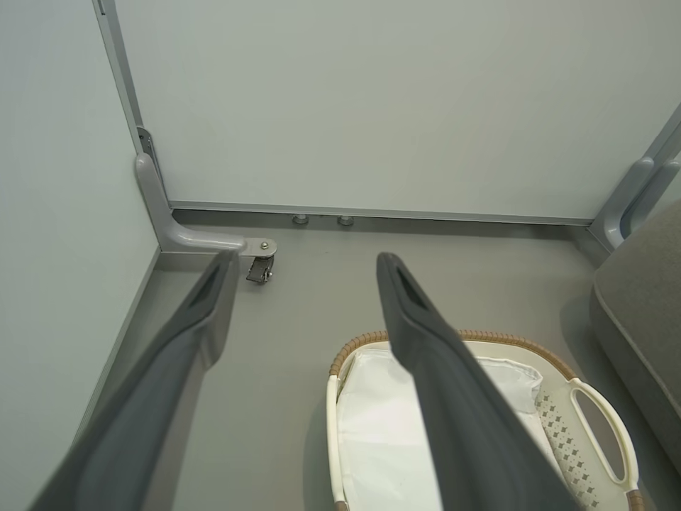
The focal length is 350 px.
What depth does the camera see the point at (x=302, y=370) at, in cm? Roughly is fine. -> 55
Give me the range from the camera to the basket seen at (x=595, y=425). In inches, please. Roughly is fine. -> 16
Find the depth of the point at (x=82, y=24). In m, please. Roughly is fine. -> 0.32
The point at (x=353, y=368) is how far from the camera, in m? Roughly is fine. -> 0.42
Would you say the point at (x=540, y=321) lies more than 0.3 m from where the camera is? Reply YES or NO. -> YES
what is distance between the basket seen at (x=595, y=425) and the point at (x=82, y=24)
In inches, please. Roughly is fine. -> 28
